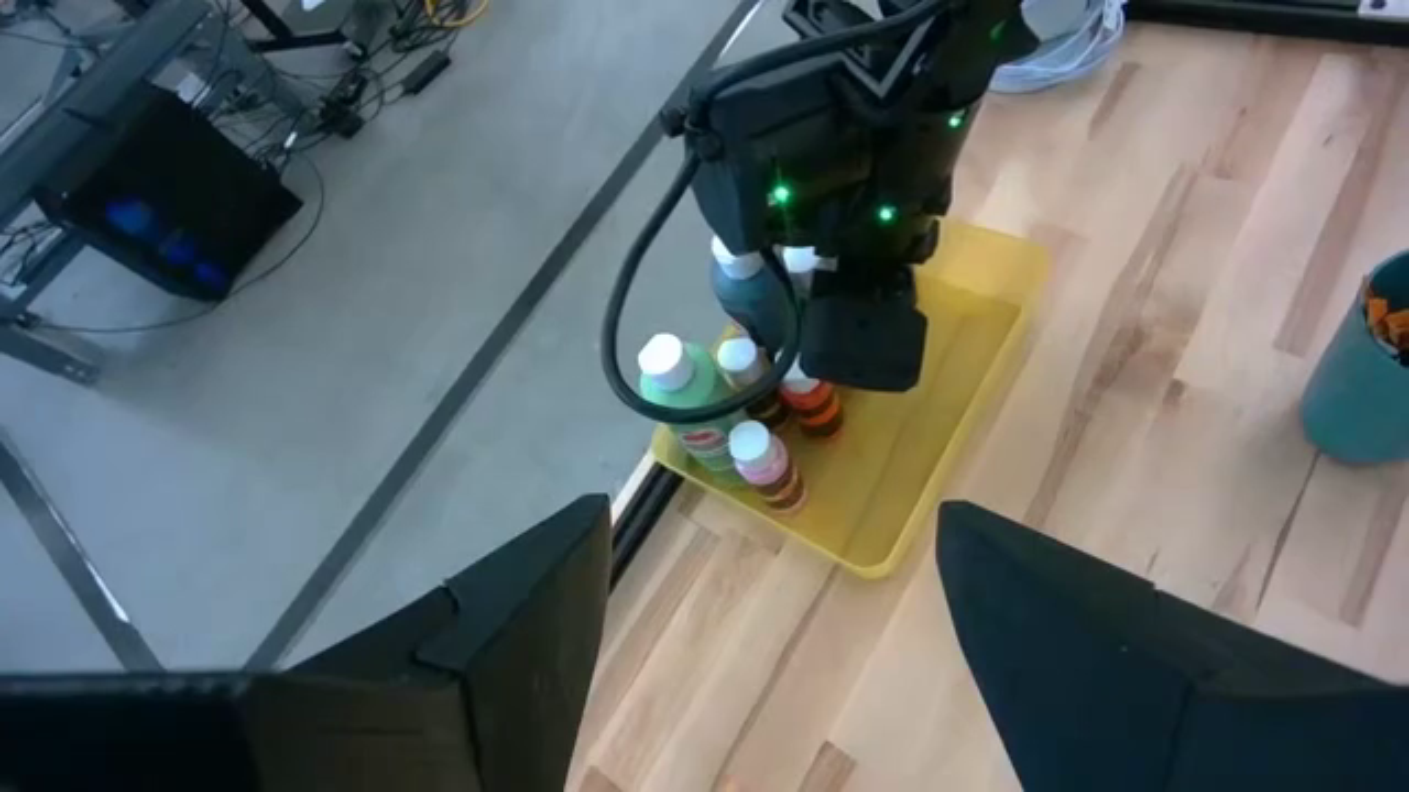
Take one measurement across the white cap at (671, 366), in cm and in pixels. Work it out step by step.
Real span ≈ 3.2 cm
Edges: (647, 342), (686, 381)
Span in pixels = √((686 - 647)² + (381 - 342)²) = 55 px
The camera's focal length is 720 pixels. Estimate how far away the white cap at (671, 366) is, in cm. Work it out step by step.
Depth = focal length × real span / span in pixels = 720 × 3.2 / 55 = 41.9 cm
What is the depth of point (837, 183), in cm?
30.5
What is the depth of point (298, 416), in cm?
198.1
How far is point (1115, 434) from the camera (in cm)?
46.9
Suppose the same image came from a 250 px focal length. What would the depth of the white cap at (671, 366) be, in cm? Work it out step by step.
Depth = focal length × real span / span in pixels = 250 × 3.2 / 55 = 14.5 cm
